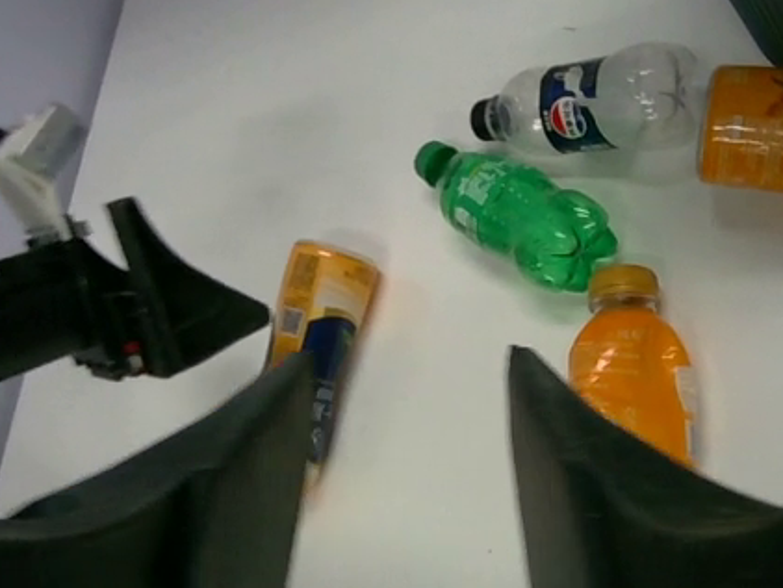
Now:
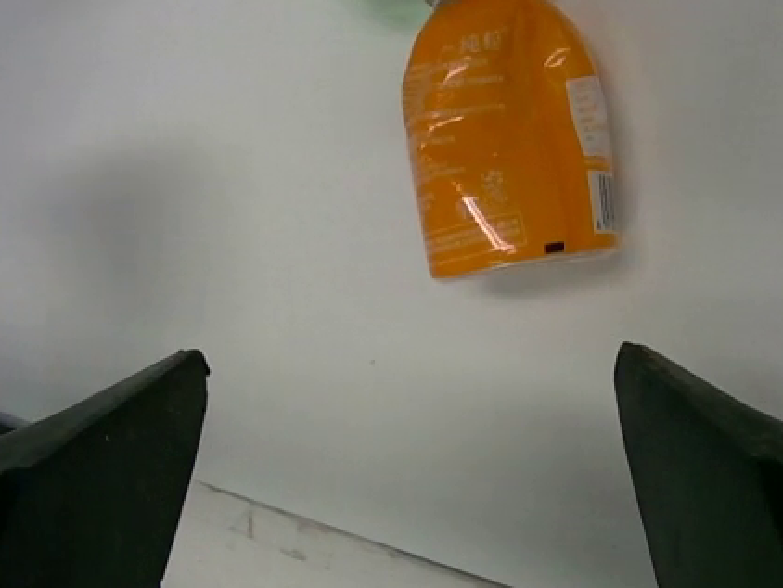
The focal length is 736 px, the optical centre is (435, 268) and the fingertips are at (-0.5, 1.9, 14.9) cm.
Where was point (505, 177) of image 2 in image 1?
[636, 412]
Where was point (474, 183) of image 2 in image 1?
[617, 412]
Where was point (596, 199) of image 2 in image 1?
[689, 437]
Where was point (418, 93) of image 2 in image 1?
[584, 357]
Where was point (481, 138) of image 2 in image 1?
[623, 388]
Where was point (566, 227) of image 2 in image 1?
[670, 450]
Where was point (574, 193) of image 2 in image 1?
[675, 431]
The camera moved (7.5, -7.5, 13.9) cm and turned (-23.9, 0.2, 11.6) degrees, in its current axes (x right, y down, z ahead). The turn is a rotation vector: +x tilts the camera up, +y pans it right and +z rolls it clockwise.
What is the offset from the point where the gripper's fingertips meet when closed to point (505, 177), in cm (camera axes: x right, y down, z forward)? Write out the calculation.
Match in image 1: (636, 412)
Lens distortion: small
Corrected for the turn = (636, 412) rotated by (23.9, -0.2, -11.6) degrees = (630, 58)
Disparity in x = 630 - 505 = 125 px
Pixels from centre = 630 - 435 = 195 px
Depth = (focal length * move right - pixels from centre * move ahead) / disparity = (736 * 7.5 - 195 * 13.9) / 125 = (5520 - 2710.5) / 125 = 2809.5 / 125 = 22.5 cm
Right of the camera = (x - centre x) * depth / focal length = (505 - 435) * 22.5 / 736 = 2.1 cm
Down from the camera = (y - centre y) * depth / focal length = (177 - 268) * 22.5 / 736 = -2.8 cm
Offset = (right, down, depth) - fingertips = (2.1, -2.8, 22.5) - (-0.5, 1.9, 14.9) = (2.6, -4.7, 7.6) cm
Would the fingertips close on that exact spot? no
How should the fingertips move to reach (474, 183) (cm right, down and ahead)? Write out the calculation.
Match in image 1: (617, 412)
Lens distortion: small
Corrected for the turn = (617, 412) rotated by (23.9, -0.2, -11.6) degrees = (611, 62)
Disparity in x = 611 - 474 = 137 px
Pixels from centre = 611 - 435 = 176 px
Depth = (focal length * move right - pixels from centre * move ahead) / disparity = (736 * 7.5 - 176 * 13.9) / 137 = (5520 - 2446.4) / 137 = 3073.6 / 137 = 22.4 cm
Right of the camera = (x - centre x) * depth / focal length = (474 - 435) * 22.4 / 736 = 1.2 cm
Down from the camera = (y - centre y) * depth / focal length = (183 - 268) * 22.4 / 736 = -2.6 cm
Offset = (right, down, depth) - fingertips = (1.2, -2.6, 22.4) - (-0.5, 1.9, 14.9) = (1.7, -4.5, 7.5) cm
Would the fingertips close on that exact spot? no
